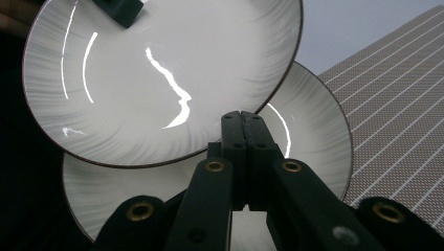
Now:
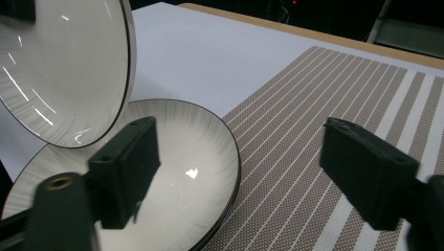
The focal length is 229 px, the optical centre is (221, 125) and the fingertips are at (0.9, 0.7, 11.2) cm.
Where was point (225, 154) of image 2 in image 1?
[328, 129]
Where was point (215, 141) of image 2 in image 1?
[311, 108]
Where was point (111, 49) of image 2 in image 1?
out of view
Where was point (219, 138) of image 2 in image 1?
[318, 107]
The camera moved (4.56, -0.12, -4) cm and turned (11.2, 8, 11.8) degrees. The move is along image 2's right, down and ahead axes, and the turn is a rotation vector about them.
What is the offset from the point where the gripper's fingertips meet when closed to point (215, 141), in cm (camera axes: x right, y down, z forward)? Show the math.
Match in image 1: (311, 108)
Lens distortion: small
With the camera's turn undone = (311, 108) rotated by (-11.2, -8, -11.8) degrees = (275, 138)
Disparity in x = 275 − 215 = 60 px
Pixels from centre = 275 − 221 = 54 px
Depth = (focal length × move right − pixels from centre × move ahead) ÷ disparity = (229 × 4.56 − 54 × (-4)) ÷ 60 = (1044.24 − (-216)) ÷ 60 = 1260.24 ÷ 60 = 21.0 cm
Right of the camera = (x − centre x) × depth ÷ focal length = (215 − 221) × 21.0 ÷ 229 = -0.6 cm
Down from the camera = (y − centre y) × depth ÷ focal length = (141 − 125) × 21.0 ÷ 229 = 1.5 cm
Offset = (right, down, depth) − fingertips = (-0.6, 1.5, 21.0) − (0.9, 0.7, 11.2) = (-1.5, 0.8, 9.8) cm
Would closing now pinch that exact spot? no
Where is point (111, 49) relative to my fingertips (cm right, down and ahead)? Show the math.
Match in image 1: out of view, so can't triangulate
Depth ≈ 17.4 cm
Right of the camera = (x − centre x) × depth ÷ focal length = (111 − 221) × 17.4 ÷ 229 = -8.4 cm
Down from the camera = (y − centre y) × depth ÷ focal length = (49 − 125) × 17.4 ÷ 229 = -5.8 cm
Offset = (right, down, depth) − fingertips = (-8.4, -5.8, 17.4) − (0.9, 0.7, 11.2) = (-9.3, -6.5, 6.2) cm
Would closing now pinch that exact spot? no
